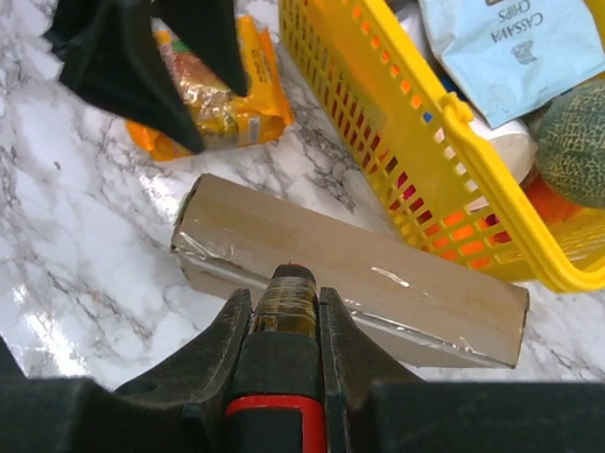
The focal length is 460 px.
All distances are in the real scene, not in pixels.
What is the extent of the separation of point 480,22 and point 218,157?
0.311 meters

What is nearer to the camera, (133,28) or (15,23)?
(133,28)

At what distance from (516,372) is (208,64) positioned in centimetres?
45.9

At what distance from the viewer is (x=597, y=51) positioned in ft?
1.587

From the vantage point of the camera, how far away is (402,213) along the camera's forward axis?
1.643 ft

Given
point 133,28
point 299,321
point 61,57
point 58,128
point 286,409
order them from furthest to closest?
1. point 58,128
2. point 61,57
3. point 133,28
4. point 299,321
5. point 286,409

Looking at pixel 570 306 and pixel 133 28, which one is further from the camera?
pixel 570 306

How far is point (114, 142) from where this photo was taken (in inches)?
20.65

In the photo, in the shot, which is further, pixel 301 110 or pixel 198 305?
pixel 301 110

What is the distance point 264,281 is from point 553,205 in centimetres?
36.2

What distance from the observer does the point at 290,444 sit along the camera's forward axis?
7.8cm

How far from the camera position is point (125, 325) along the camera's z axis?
466 mm

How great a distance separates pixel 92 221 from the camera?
49.3cm

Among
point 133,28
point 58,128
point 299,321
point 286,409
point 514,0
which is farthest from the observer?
point 58,128

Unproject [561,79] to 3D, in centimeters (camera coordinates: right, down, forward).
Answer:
(26.8, -15.2, 47.1)

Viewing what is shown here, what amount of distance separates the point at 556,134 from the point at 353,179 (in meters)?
0.222

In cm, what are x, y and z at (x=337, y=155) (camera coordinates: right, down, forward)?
(4.3, -8.6, 56.1)

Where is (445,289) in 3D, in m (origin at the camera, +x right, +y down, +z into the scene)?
(0.105, 0.046, 0.332)

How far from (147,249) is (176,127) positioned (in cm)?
25.7

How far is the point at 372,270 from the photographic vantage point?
32.6 centimetres

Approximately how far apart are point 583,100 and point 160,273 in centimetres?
43.9

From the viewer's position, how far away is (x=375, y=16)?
0.338 meters

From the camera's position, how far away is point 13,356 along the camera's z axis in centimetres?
44.3
